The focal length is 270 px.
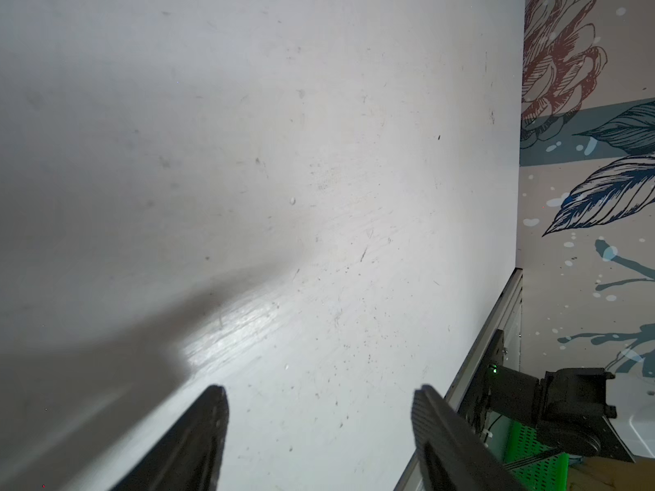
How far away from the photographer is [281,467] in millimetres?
141

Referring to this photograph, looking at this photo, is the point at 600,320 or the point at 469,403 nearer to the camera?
the point at 469,403

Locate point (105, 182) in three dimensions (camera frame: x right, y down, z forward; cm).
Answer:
(-6.4, -1.7, 7.8)

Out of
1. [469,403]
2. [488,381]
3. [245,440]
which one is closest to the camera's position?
[245,440]

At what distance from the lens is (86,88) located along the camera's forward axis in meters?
0.073

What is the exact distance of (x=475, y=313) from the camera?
0.386 metres

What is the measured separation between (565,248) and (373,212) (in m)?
0.604

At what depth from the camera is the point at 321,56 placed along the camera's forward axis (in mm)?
134

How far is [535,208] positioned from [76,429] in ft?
2.379

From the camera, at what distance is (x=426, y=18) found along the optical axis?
212 mm

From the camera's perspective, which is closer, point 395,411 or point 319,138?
point 319,138

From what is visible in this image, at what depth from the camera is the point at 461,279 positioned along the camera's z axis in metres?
0.325

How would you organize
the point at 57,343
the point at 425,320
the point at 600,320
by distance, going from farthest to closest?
1. the point at 600,320
2. the point at 425,320
3. the point at 57,343

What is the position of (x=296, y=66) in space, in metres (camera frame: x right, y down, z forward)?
(-0.014, -0.076, 0.123)

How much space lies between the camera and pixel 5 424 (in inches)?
2.72

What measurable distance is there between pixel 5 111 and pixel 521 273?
76.7cm

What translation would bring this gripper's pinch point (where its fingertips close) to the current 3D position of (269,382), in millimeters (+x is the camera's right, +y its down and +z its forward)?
(-26, 12, 34)

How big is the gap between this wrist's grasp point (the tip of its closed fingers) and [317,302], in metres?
0.056

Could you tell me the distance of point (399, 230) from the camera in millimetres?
209

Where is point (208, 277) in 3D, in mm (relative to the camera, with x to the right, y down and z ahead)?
(-45, 11, 103)

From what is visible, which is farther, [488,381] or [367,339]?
[488,381]

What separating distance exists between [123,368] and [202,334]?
0.025 metres

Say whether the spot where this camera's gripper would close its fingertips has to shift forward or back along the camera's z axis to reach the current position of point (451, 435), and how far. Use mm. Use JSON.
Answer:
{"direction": "back", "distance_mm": 22}

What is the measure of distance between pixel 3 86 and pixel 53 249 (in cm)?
3.7

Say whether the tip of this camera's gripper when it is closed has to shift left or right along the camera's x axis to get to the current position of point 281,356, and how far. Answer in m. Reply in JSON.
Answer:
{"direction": "left", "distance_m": 0.021}

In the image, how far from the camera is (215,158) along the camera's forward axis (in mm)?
100
